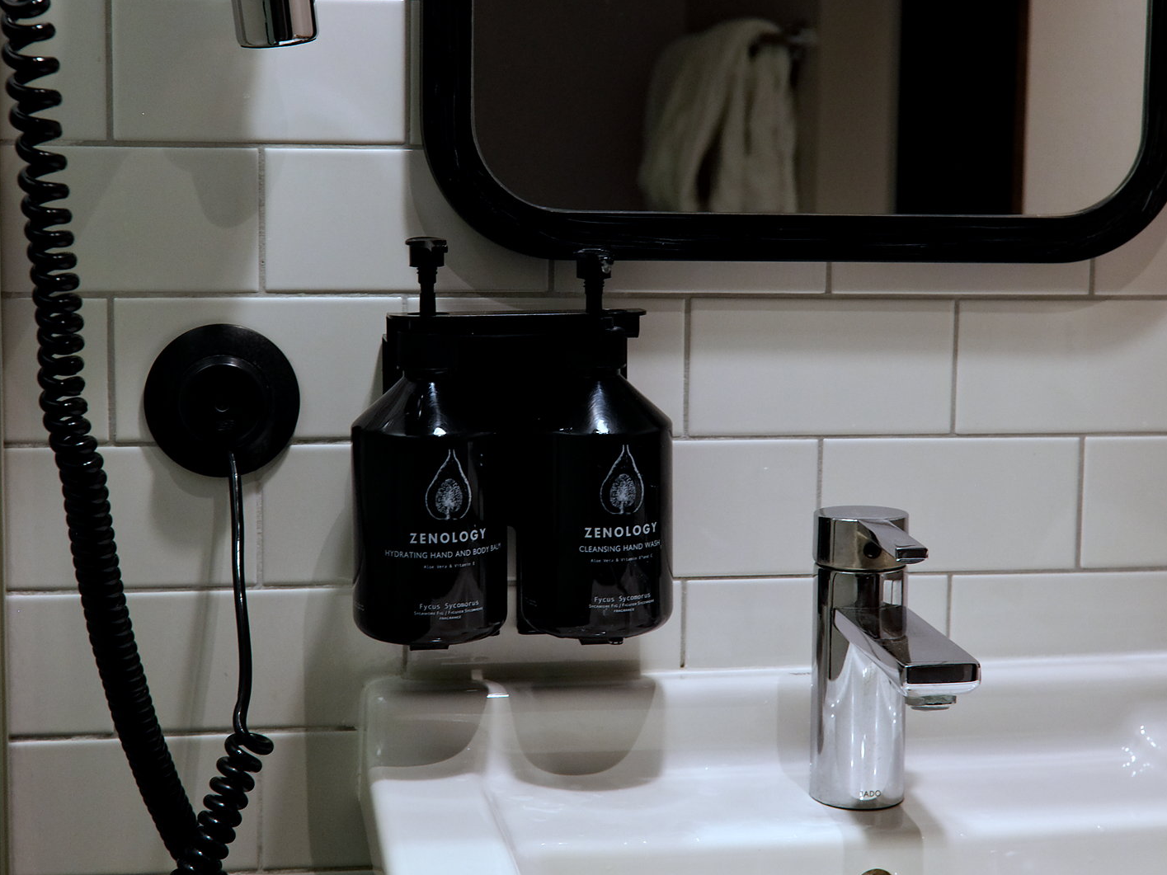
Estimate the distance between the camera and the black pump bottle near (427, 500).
1.15 m
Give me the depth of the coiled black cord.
1.13 m
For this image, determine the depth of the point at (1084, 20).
1.29 m
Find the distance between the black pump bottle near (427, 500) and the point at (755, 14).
0.33 m
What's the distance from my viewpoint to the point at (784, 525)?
1.30 m
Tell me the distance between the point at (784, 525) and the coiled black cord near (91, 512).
0.40 m
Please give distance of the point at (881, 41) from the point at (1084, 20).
0.12 m
